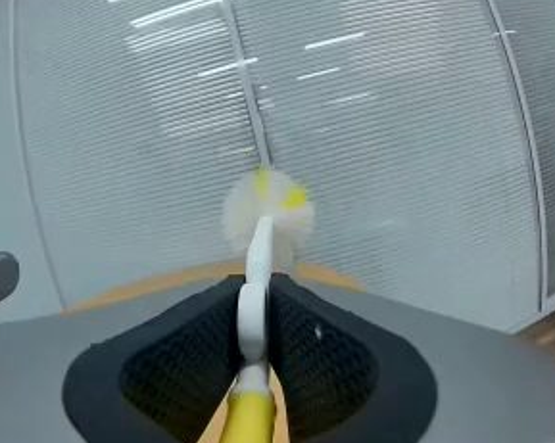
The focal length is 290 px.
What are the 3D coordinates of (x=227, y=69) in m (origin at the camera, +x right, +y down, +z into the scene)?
(-0.173, -0.523, 0.904)

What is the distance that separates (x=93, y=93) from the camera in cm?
92.5

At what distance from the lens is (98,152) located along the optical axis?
985 mm

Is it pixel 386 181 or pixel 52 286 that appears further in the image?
pixel 52 286

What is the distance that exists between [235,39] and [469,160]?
0.961 metres

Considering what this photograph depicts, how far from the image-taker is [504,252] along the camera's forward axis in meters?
1.037

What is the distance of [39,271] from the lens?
1113 mm

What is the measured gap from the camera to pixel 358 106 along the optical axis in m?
0.921

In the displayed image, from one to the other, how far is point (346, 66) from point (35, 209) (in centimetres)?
140.4

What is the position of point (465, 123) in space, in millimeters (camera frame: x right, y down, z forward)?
(691, -316, 920)

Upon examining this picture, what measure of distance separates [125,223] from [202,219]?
31.1 cm

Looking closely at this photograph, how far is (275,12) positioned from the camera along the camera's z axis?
84.1 centimetres

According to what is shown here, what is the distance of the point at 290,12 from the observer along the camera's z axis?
33.04 inches

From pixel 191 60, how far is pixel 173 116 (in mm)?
216

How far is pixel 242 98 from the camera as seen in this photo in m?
0.931

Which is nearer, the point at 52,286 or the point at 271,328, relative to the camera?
the point at 271,328

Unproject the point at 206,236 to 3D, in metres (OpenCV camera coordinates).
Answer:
(-0.256, 0.061, 1.059)

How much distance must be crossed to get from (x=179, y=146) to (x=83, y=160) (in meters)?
0.418

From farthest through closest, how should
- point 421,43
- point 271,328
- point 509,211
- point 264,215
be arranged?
point 509,211, point 421,43, point 264,215, point 271,328

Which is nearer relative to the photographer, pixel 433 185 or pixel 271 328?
pixel 271 328

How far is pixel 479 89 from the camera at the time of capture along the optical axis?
34.81 inches

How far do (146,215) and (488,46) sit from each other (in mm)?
1457

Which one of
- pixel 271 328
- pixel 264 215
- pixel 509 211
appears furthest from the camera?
pixel 509 211
